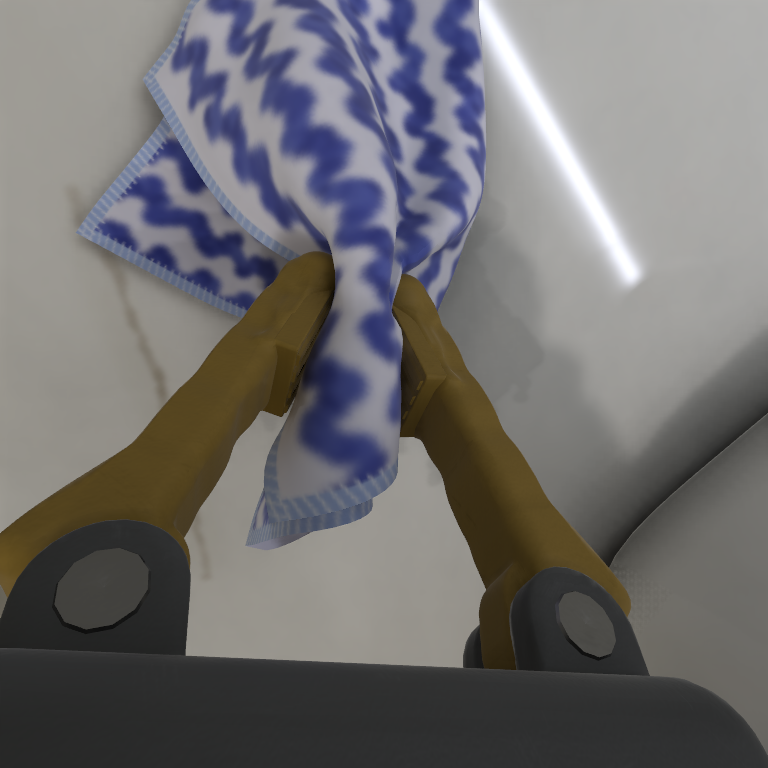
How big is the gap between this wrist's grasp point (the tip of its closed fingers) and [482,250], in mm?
81

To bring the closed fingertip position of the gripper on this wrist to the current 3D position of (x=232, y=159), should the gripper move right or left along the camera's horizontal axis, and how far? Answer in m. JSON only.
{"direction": "left", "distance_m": 0.033}

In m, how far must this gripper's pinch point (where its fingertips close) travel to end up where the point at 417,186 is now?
0.04

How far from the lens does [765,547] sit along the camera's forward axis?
0.550 ft

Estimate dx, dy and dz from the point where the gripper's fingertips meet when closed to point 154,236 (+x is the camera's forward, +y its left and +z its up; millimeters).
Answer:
(25, 71, 29)

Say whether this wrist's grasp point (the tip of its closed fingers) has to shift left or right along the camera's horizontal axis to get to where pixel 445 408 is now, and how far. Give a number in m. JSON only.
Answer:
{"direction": "right", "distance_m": 0.023}

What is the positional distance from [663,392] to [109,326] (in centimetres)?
24.7

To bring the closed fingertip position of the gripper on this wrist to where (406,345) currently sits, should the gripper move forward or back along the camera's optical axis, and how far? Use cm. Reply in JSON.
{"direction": "back", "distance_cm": 2.3}

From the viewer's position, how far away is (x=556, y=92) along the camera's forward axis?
17.7 centimetres

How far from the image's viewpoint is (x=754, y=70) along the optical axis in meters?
0.19

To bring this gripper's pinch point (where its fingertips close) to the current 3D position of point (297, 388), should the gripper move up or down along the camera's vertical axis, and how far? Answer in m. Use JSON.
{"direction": "down", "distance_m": 0.024}

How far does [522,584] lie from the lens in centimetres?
7.6

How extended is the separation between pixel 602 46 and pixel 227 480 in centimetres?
23.1

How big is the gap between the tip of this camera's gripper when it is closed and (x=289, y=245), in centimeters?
2.6

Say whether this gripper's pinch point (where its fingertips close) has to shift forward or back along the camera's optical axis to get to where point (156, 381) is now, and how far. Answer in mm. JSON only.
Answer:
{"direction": "forward", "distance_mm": 43}

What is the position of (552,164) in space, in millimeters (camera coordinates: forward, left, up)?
(184, -69, 90)

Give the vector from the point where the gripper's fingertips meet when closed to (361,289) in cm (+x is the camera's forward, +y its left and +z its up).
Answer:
(-3.3, -0.4, -0.2)

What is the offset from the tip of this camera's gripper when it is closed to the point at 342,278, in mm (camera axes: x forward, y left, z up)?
(-29, 0, 1)

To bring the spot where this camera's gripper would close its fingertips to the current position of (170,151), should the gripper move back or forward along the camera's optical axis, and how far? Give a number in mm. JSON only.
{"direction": "forward", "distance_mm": 19}

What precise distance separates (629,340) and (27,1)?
257mm
